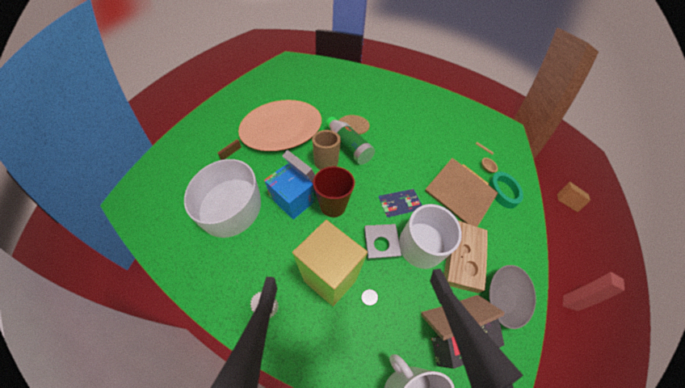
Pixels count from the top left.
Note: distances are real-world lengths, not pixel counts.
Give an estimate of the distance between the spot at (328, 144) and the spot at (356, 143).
6.4 cm.
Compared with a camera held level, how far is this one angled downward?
54 deg.
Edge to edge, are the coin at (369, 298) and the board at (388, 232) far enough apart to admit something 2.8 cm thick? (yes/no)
Yes.
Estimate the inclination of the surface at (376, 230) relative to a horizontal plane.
0 deg.
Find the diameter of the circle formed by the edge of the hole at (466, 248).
2.0 cm.
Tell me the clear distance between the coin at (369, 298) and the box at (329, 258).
2.3 cm.
